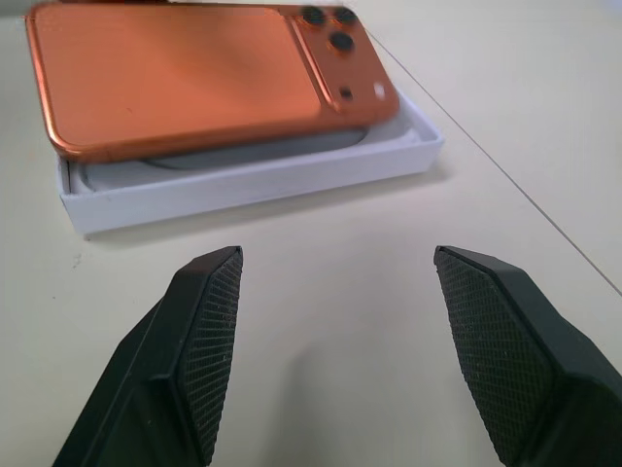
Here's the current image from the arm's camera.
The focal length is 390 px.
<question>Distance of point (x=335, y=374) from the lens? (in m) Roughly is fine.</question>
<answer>0.13 m</answer>
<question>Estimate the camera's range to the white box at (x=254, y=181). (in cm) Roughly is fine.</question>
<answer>17 cm</answer>
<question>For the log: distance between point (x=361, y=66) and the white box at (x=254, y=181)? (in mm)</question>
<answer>91 mm</answer>
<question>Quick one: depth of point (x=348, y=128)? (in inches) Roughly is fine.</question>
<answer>8 in</answer>
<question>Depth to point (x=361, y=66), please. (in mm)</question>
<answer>205 mm</answer>
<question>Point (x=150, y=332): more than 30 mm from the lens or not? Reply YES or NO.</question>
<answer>YES</answer>
